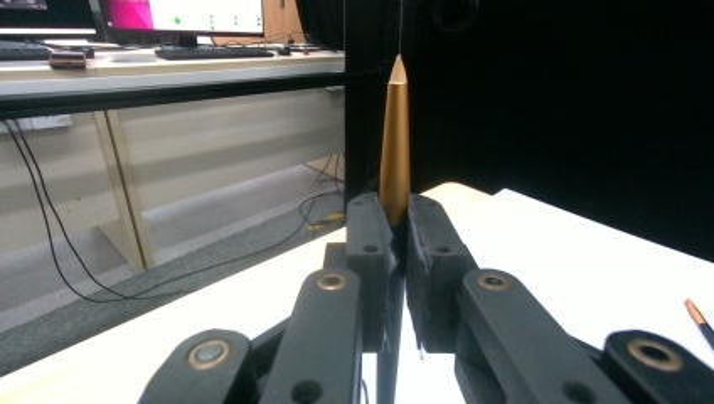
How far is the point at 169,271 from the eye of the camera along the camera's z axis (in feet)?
4.684

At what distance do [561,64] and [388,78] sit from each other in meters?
0.584

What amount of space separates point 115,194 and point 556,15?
150.5 centimetres

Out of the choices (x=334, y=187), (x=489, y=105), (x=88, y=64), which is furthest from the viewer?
(x=334, y=187)

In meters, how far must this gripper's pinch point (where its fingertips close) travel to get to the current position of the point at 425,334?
0.039

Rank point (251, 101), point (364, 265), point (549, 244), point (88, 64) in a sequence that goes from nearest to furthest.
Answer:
point (364, 265) → point (549, 244) → point (88, 64) → point (251, 101)

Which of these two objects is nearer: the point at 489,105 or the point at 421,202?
the point at 421,202

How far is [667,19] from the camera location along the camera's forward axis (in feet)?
2.974

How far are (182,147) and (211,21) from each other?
57.0 cm

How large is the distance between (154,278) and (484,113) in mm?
1393

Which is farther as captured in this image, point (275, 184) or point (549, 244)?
point (275, 184)

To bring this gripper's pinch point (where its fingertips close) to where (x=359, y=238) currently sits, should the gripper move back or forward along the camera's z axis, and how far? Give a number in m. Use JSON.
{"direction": "back", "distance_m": 0.030}

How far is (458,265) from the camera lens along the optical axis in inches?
3.03

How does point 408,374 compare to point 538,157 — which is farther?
point 538,157

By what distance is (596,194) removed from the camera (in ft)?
3.750

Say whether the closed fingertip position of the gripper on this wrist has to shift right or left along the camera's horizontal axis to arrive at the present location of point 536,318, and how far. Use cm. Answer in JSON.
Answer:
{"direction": "right", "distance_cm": 2.0}

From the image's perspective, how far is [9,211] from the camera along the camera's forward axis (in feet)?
3.191

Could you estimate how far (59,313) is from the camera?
1187 mm

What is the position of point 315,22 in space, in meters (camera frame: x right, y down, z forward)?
(-0.236, -1.014, 2.055)

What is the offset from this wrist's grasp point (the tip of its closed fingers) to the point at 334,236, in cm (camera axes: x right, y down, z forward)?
(-4.1, 3.8, 37.3)

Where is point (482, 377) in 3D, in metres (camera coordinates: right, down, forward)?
(0.024, 0.033, 0.069)

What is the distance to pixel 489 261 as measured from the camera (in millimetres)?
427

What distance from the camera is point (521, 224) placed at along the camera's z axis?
0.510m

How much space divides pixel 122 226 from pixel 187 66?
2.000ft

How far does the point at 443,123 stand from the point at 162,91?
1.061 m

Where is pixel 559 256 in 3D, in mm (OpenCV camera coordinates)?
(248, 67, 445)

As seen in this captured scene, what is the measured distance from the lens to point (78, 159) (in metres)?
1.066
